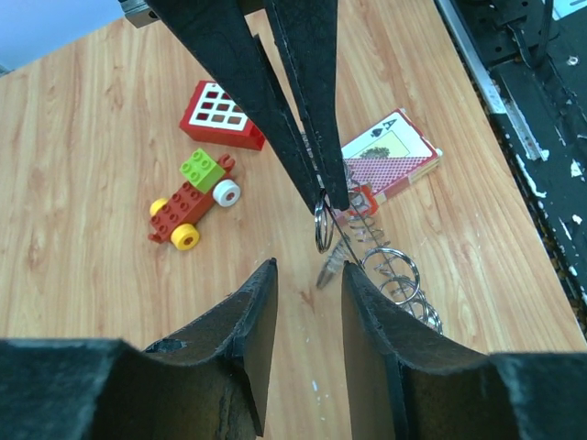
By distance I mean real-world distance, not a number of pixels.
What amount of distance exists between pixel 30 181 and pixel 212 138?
0.302m

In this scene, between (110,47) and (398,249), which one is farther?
(110,47)

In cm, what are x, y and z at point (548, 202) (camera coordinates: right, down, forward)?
(21.3, -1.5, 31.7)

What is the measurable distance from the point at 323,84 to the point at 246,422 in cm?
8.6

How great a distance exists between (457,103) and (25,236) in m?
0.553

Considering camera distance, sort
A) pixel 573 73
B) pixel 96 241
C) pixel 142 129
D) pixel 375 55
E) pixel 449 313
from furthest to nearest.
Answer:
1. pixel 142 129
2. pixel 96 241
3. pixel 375 55
4. pixel 573 73
5. pixel 449 313

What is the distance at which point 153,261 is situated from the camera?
44.5 centimetres

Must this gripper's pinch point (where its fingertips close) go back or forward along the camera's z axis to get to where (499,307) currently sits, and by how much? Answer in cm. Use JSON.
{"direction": "forward", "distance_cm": 15.5}

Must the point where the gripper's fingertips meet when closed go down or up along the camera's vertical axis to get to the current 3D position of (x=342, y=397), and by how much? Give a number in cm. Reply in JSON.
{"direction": "down", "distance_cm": 12.8}

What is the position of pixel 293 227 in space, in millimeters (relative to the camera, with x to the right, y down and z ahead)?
(0, 8, 396)

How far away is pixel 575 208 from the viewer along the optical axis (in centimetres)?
30.7

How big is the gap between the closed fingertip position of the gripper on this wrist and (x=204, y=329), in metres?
0.069

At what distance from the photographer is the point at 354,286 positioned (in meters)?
0.116

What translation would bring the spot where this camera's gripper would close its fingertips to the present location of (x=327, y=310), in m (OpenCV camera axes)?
(0.025, 0.062, 0.205)

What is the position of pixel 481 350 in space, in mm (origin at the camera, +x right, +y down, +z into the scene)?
(147, 102, 298)

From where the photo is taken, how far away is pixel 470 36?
1.289 feet

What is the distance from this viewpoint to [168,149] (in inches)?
19.47

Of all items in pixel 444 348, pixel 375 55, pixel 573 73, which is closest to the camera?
pixel 444 348

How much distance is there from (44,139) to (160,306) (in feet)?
1.156

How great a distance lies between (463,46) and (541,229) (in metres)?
0.204

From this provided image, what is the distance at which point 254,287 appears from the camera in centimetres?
11.5

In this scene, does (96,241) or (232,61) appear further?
(96,241)

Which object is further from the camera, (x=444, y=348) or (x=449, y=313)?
(x=449, y=313)

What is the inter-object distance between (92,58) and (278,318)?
0.517 metres

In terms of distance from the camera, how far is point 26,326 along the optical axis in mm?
482

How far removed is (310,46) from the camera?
10.4cm

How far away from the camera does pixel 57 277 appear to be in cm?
49.0
